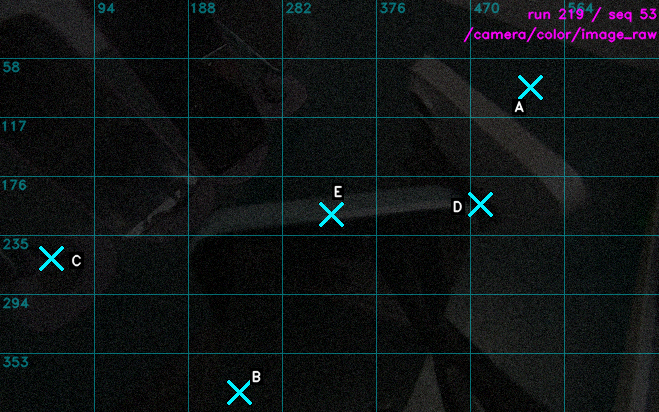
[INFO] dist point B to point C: 21.2 centimetres
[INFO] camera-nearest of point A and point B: point B
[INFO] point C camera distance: 21.5 centimetres
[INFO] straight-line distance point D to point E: 10.2 centimetres
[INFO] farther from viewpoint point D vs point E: point D
